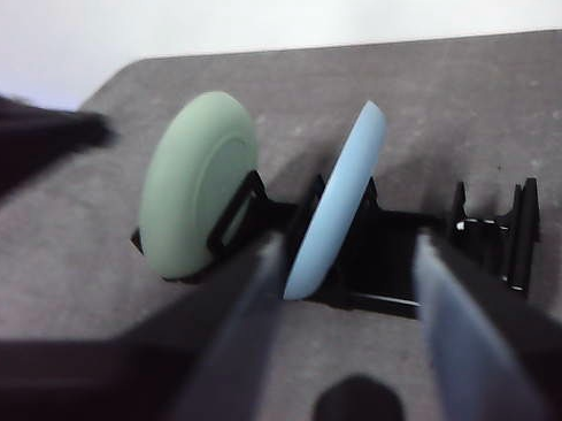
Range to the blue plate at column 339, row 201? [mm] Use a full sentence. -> The blue plate at column 339, row 201 appears at a camera distance of 395 mm.
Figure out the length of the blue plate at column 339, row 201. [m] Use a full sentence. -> Tip to tip, the blue plate at column 339, row 201 measures about 0.175 m.
